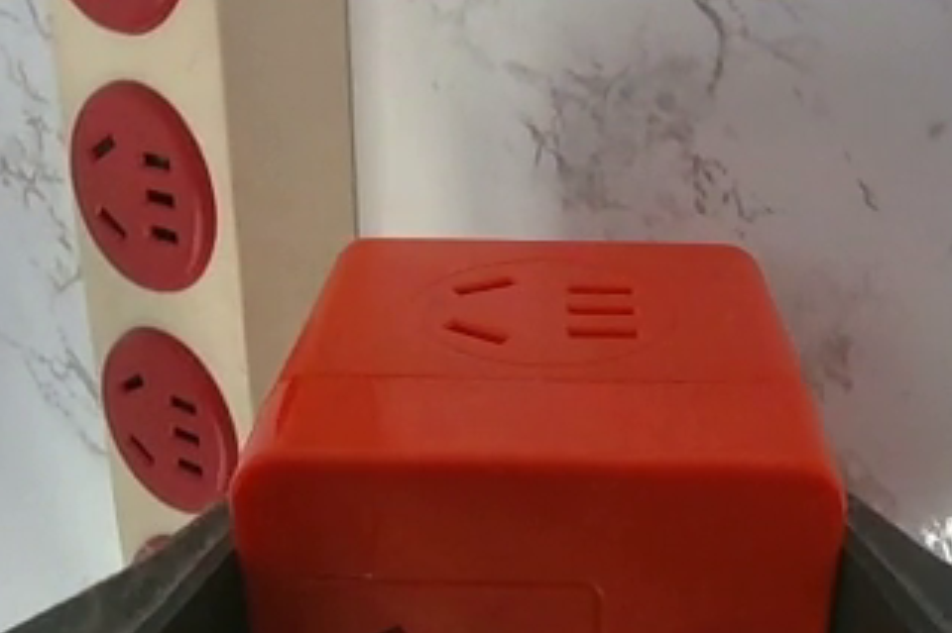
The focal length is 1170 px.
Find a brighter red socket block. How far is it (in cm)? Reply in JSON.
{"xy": [539, 506], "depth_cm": 11.0}
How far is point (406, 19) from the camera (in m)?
0.194
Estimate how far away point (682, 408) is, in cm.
11.8
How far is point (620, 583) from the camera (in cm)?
11.3
